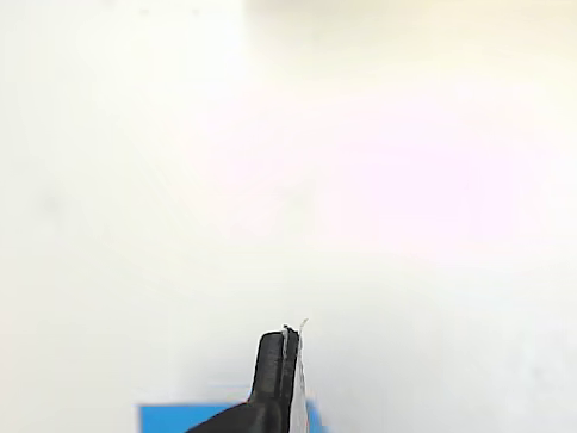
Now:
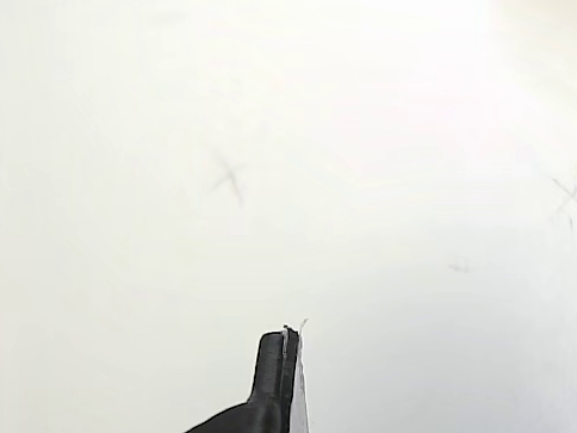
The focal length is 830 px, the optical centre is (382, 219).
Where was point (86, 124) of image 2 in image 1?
out of view
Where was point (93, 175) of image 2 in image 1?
out of view
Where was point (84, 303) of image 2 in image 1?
out of view
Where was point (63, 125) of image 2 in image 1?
out of view
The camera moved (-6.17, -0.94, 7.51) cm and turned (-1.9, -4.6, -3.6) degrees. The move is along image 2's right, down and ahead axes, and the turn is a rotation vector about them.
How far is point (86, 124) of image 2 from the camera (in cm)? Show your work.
Same point in image 1: out of view, so can't triangulate
Depth by eye ~ 24.7 cm
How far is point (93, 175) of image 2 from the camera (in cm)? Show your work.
Same point in image 1: out of view, so can't triangulate
Depth by eye ~ 24.0 cm
